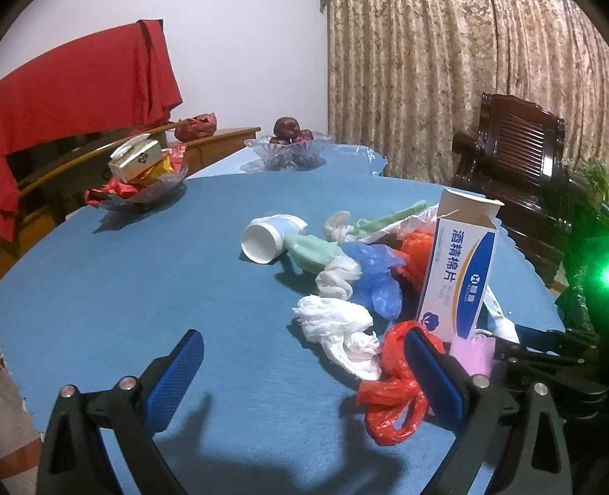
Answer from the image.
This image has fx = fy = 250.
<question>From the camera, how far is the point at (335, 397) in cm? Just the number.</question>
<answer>16</answer>
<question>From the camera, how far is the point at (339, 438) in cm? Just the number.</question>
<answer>13</answer>
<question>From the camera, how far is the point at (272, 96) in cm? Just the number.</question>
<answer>182</answer>
